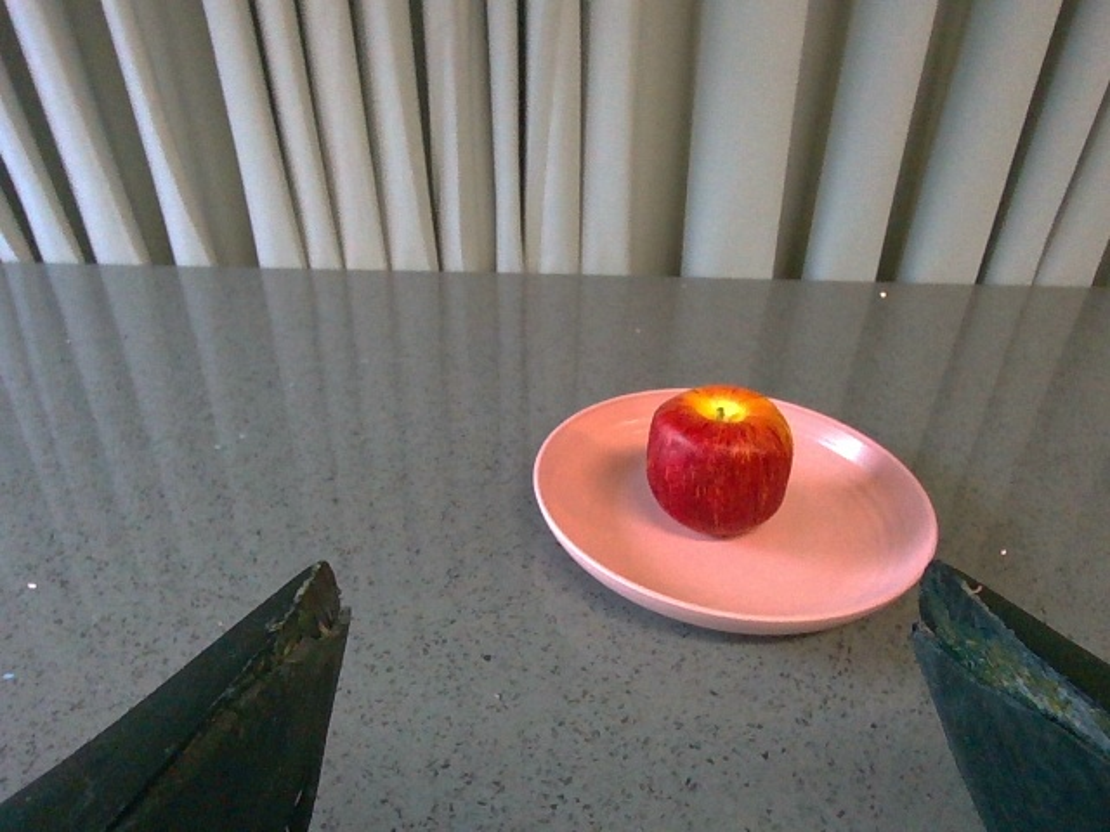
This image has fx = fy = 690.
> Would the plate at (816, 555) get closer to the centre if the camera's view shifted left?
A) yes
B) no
B
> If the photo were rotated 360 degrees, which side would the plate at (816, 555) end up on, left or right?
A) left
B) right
B
